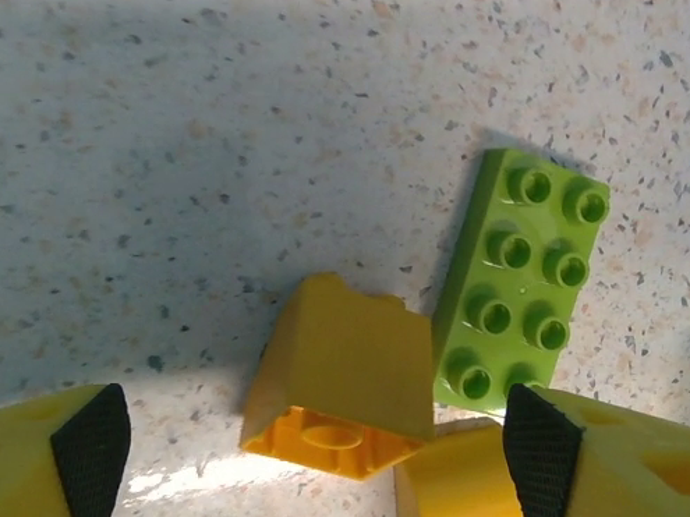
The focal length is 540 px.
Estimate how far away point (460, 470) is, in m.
0.130
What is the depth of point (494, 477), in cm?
12.9
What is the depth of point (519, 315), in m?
0.133
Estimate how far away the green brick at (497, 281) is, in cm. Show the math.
Real size ≈ 3.3 cm
Edge pixels: (450, 267), (574, 306)
Apparent size = sqrt((574 - 450)^2 + (306 - 267)^2) = 130 px
Depth = focal length * real size / apparent size = 540 * 3.3 / 130 = 13.7 cm
